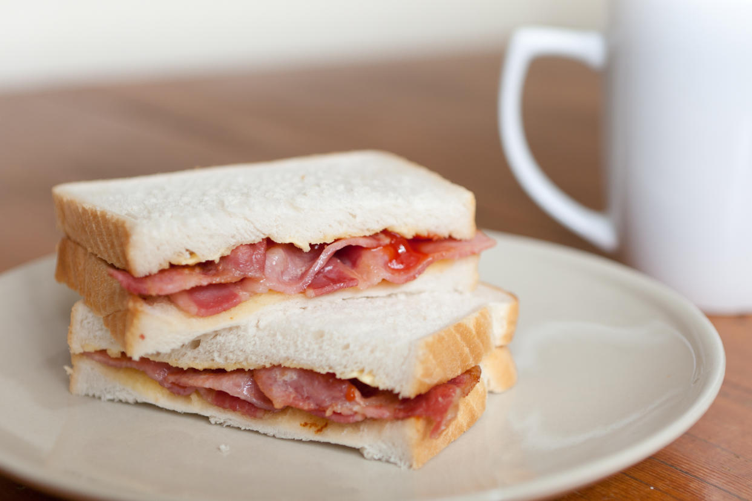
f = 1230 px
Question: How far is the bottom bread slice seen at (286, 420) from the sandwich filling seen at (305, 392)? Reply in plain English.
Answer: 1.0 centimetres or so.

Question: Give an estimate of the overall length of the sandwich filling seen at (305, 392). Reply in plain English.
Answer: Around 10.5 centimetres long.

